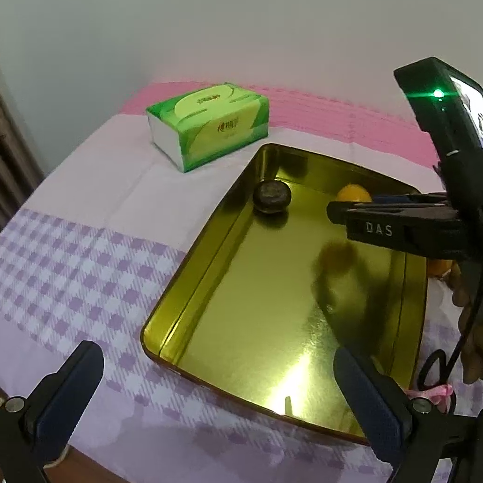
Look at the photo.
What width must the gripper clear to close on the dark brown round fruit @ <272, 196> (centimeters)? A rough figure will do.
I'd estimate 4 centimeters.

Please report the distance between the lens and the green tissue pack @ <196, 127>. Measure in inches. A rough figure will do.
I'd estimate 12 inches.

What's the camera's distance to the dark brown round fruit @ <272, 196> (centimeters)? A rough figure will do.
Maybe 27 centimeters.

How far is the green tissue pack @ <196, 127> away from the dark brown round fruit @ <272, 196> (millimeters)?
Looks like 118 millimeters.

